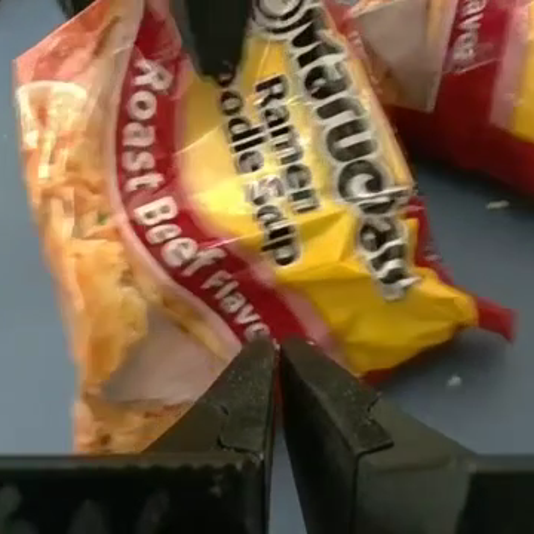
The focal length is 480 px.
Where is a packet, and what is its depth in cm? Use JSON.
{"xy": [226, 206], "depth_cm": 11.1}
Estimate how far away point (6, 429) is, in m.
0.147
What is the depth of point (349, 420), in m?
0.067
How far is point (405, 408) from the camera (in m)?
0.120
